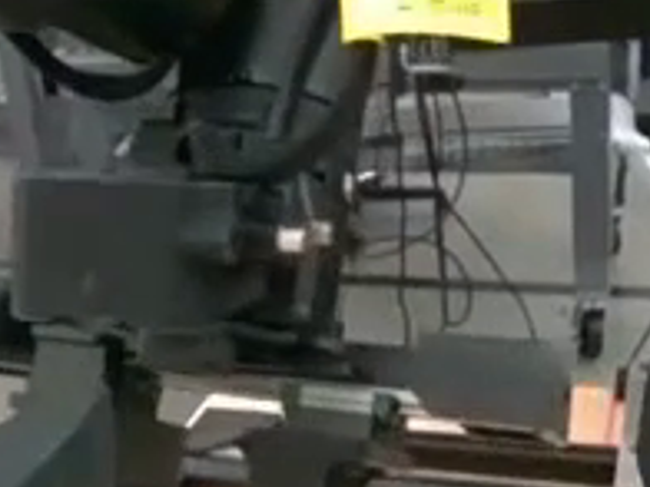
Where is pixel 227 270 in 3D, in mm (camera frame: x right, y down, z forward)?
(-21, 6, 232)

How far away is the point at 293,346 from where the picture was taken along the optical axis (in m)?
0.266

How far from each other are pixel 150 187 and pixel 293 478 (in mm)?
80

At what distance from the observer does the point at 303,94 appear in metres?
0.274

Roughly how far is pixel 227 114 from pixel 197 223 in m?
0.056

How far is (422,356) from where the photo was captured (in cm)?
25.0

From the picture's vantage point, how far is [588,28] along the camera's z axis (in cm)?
95.7

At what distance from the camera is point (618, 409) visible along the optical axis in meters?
0.779

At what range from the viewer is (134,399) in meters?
0.283

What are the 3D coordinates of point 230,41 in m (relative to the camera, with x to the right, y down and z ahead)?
(-0.024, -0.052, 0.276)

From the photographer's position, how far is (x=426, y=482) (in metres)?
0.707

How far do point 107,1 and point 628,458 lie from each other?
1.757 ft

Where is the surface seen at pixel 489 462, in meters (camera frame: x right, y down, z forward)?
(0.109, 0.146, 0.720)

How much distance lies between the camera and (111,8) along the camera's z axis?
0.252 m

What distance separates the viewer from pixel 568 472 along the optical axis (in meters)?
0.699
